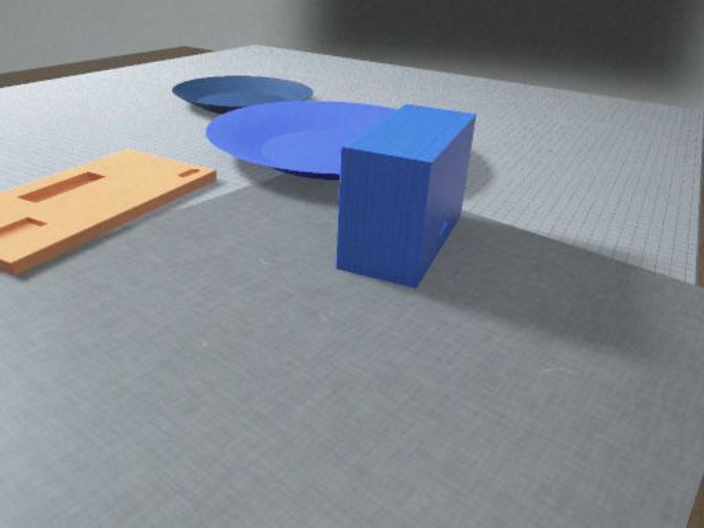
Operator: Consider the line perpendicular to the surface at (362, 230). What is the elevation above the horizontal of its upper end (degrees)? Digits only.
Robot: 0
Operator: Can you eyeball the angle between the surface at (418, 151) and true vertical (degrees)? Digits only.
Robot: 90
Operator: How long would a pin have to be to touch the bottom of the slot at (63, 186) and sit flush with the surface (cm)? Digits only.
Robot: 0.7
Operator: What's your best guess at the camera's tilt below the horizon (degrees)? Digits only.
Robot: 29
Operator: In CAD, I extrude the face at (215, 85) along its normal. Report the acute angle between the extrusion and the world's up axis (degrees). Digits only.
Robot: 28
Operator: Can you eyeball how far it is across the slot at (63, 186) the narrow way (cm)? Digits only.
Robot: 2.0
